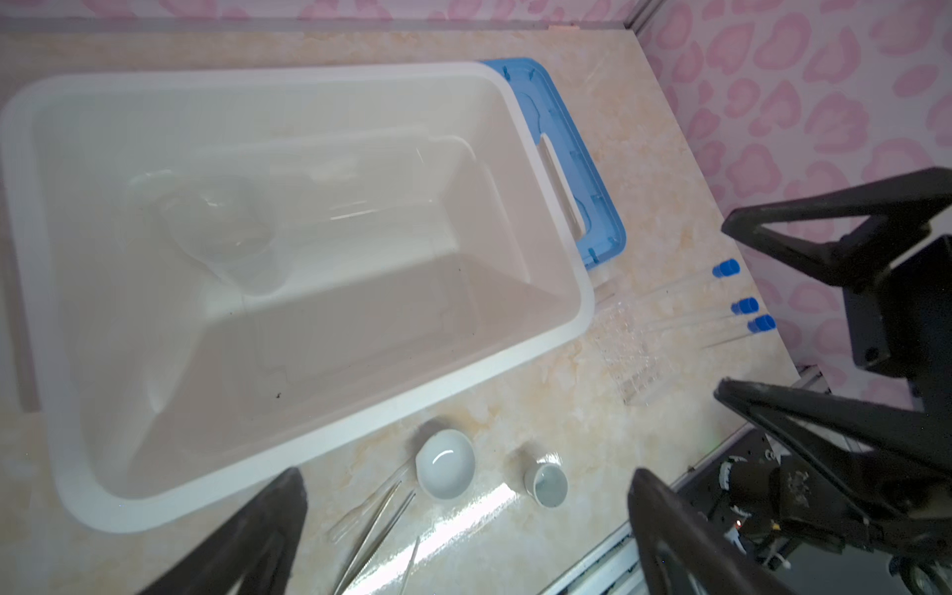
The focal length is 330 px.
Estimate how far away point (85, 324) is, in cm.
17.7
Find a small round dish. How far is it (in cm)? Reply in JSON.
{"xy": [447, 455], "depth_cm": 37.0}
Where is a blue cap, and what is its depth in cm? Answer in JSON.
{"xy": [729, 267], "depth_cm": 34.7}
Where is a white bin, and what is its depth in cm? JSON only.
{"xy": [348, 147], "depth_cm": 30.4}
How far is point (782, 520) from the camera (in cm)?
38.6
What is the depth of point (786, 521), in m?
0.381
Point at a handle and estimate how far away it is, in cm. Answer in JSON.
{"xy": [553, 168], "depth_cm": 29.8}
